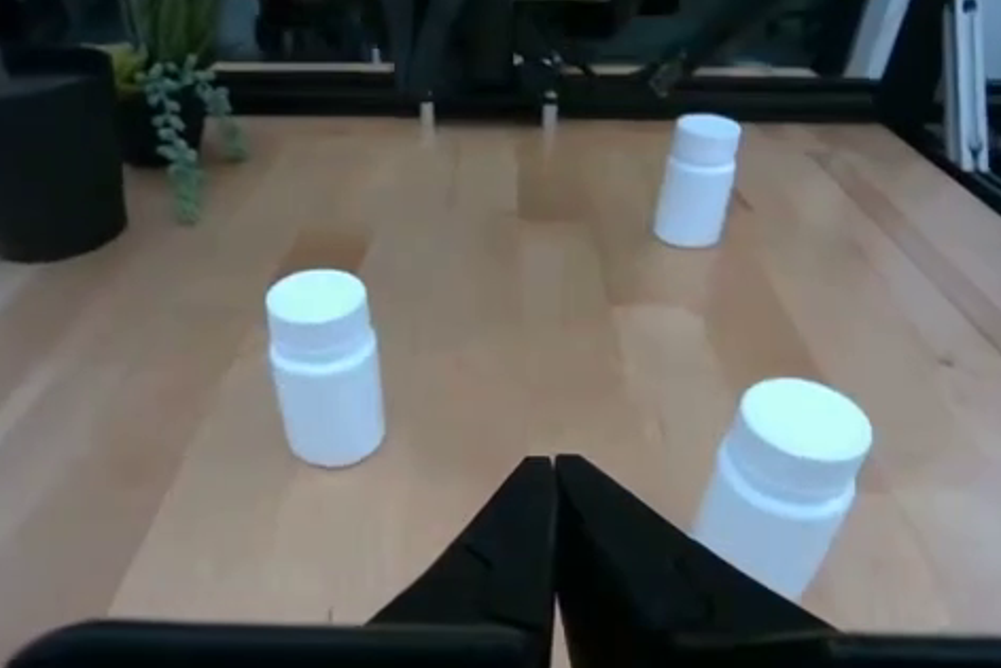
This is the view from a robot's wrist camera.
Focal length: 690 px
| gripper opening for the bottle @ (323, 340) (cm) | 3.9 |
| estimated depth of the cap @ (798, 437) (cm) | 18.3 |
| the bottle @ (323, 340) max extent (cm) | 7.7 |
